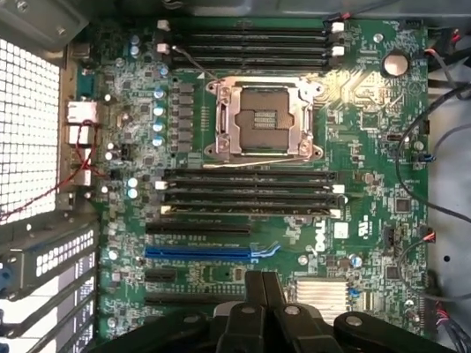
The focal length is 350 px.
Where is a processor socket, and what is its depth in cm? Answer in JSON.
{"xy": [264, 112], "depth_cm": 30.4}
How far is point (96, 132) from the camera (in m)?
0.297
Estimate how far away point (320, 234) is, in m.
0.301
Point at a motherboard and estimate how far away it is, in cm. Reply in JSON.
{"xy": [250, 132], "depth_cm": 30.3}
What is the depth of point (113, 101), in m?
0.305
